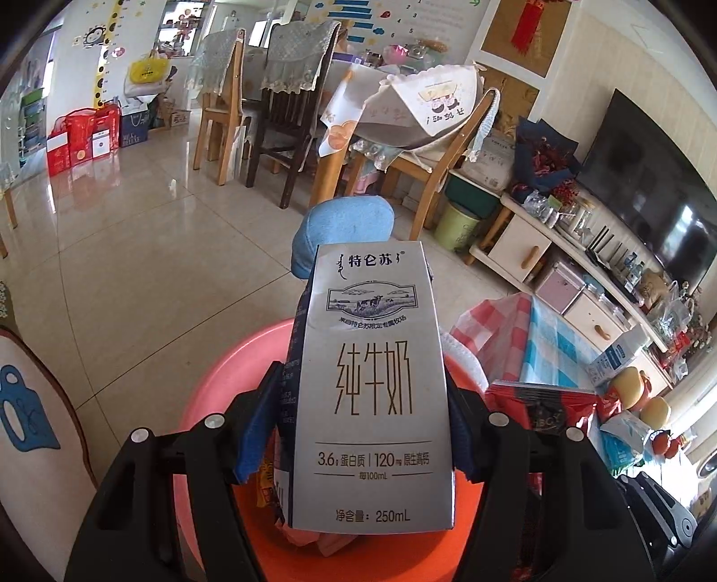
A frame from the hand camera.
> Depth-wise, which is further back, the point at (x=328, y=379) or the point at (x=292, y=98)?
point at (x=292, y=98)
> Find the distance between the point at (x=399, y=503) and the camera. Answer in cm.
6.8
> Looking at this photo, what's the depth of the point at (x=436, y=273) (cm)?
132.2
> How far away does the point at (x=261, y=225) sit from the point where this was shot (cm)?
116.4
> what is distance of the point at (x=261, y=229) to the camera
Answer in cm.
115.0
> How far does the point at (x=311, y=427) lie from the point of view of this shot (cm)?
8.6
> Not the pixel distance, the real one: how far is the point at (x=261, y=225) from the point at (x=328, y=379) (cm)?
120.7
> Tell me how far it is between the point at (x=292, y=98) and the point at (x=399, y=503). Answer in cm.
133.6
